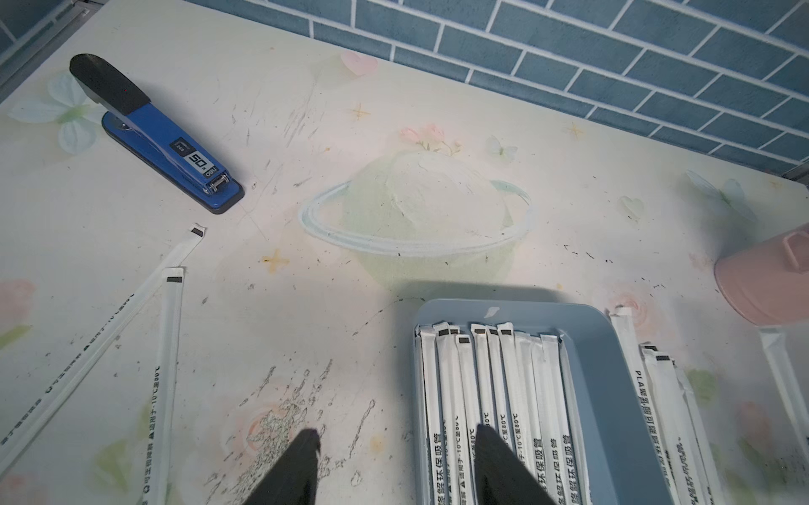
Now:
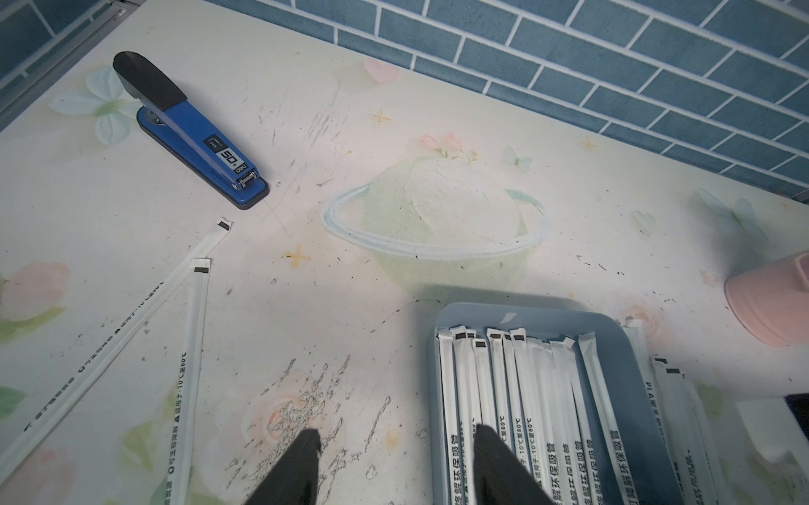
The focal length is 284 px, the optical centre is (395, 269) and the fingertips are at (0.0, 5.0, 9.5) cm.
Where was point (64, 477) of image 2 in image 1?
[35, 501]
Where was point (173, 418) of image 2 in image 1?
[148, 435]
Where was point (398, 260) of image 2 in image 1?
[380, 259]
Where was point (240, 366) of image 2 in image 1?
[217, 377]
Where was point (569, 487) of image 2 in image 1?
[556, 482]
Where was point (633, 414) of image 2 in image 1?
[621, 405]
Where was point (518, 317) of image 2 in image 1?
[502, 311]
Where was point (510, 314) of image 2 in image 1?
[493, 308]
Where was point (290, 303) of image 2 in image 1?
[269, 309]
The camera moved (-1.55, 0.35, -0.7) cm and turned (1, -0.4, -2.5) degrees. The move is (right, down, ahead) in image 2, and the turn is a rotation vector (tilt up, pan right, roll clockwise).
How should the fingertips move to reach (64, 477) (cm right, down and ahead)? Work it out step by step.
Match in image 1: (35, 501)
Lens distortion: small
With the camera's turn undone = (35, 501) rotated by (-1, 0.4, 2.5) degrees = (25, 491)
Shift in x = 25 − 64 = -39 px
Pixels from centre = 25 − 395 = -370 px
Depth = (focal length × move right − pixels from centre × move ahead) / shift = (284 × (-1.55) − (-370) × (-0.7)) / (-39) = (-440.2 − 259) / (-39) = -699.2 / (-39) = 17.9 cm
Right of the camera ≈ -21.1 cm
Down from the camera ≈ 12.3 cm
From the fingertips = (right, down, depth) − fingertips = (-21.1, 12.3, 17.9) − (0.0, 5.0, 9.5) = (-21.1, 7.3, 8.4) cm
If I closed now, would that point be between the fingertips? no
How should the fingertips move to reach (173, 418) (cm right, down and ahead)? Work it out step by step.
Match in image 1: (148, 435)
Lens distortion: small
With the camera's turn undone = (148, 435) rotated by (-1, 0.4, 2.5) degrees = (142, 430)
Shift in x = 142 − 173 = -31 px
Pixels from centre = 142 − 395 = -253 px
Depth = (focal length × move right − pixels from centre × move ahead) / shift = (284 × (-1.55) − (-253) × (-0.7)) / (-31) = (-440.2 − 177.1) / (-31) = -617.3 / (-31) = 19.9 cm
Right of the camera ≈ -15.6 cm
Down from the camera ≈ 9.8 cm
From the fingertips = (right, down, depth) − fingertips = (-15.6, 9.8, 19.9) − (0.0, 5.0, 9.5) = (-15.6, 4.8, 10.4) cm
If I closed now, would that point be between the fingertips? no
